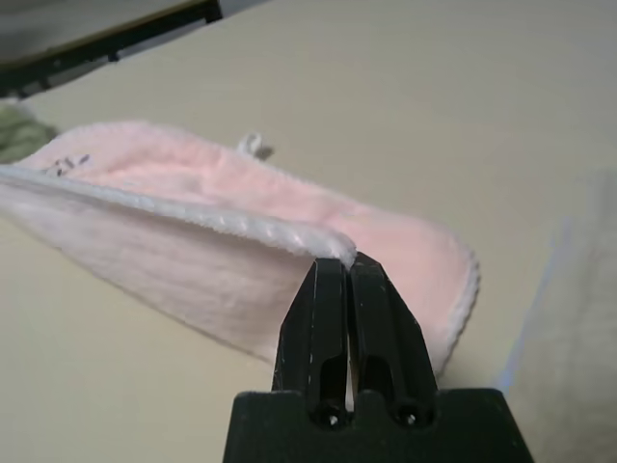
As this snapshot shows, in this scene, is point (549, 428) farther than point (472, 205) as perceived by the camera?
No

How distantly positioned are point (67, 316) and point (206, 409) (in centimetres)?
11.8

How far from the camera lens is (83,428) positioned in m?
0.18

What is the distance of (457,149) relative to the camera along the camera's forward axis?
323mm

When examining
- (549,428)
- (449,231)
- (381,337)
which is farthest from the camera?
(449,231)

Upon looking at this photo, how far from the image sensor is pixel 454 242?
238 millimetres

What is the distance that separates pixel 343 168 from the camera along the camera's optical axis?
0.33 meters

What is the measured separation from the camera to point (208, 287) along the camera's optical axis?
0.20 metres

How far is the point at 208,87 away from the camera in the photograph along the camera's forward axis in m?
0.53

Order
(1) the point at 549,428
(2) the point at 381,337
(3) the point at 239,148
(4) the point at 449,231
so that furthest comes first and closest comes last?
(3) the point at 239,148
(4) the point at 449,231
(1) the point at 549,428
(2) the point at 381,337

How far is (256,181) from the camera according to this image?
273 millimetres

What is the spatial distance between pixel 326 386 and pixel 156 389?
5.90 inches

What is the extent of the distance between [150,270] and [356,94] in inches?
12.80

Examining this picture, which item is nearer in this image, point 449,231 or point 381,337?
point 381,337

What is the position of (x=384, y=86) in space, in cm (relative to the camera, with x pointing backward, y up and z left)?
(-44.6, 17.4, -9.5)

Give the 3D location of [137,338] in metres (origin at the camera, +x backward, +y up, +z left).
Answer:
(-0.216, -0.060, 0.096)

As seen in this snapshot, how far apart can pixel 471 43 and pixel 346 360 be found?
57.4 cm

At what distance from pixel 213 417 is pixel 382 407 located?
141mm

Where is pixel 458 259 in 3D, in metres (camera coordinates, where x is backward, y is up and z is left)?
(-0.228, -0.016, -0.093)

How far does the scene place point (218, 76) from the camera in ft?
1.84

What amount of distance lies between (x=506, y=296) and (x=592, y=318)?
4.0 centimetres

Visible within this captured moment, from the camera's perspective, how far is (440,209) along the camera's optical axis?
0.880 ft

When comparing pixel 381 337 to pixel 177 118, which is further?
pixel 177 118
